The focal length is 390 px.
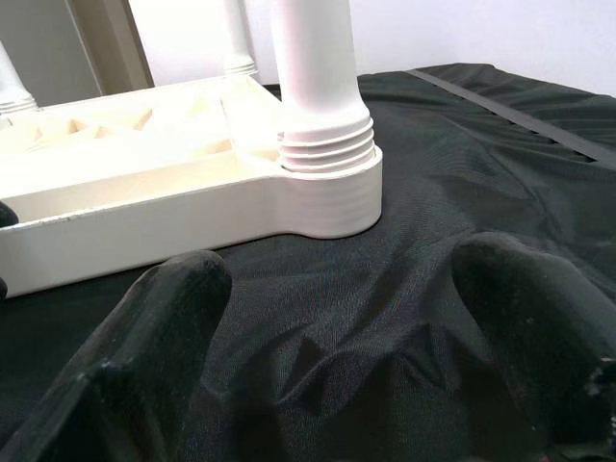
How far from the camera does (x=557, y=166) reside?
0.747 feet

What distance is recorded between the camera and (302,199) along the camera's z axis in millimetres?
182

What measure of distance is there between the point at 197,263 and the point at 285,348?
2.64 inches

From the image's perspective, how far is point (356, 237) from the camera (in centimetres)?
19.5

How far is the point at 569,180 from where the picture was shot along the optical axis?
0.699ft

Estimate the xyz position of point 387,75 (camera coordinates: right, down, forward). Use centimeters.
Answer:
(10.9, -21.0, 55.3)

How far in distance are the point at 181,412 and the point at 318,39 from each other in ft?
0.461

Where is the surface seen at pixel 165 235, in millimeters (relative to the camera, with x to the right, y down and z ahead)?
(-72, 6, 192)

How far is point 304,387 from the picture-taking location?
131 millimetres

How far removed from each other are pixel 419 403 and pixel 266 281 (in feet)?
0.264

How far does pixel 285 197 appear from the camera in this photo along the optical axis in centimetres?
18.7

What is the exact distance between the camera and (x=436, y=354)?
13.2cm

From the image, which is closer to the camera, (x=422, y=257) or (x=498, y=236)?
(x=498, y=236)

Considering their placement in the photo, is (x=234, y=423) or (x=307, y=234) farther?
(x=307, y=234)

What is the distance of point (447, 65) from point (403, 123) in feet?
1.025

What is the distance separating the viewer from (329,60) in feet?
0.525

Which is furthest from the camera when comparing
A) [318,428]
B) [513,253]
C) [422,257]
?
[422,257]

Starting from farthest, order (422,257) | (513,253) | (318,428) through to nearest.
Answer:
1. (422,257)
2. (318,428)
3. (513,253)

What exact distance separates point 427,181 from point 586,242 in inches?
3.45

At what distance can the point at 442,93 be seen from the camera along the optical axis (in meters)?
0.431

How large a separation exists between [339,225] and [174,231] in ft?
0.265

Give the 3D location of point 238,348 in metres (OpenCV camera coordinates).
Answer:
(-0.027, 0.047, 0.145)

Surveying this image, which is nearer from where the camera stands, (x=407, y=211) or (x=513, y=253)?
(x=513, y=253)
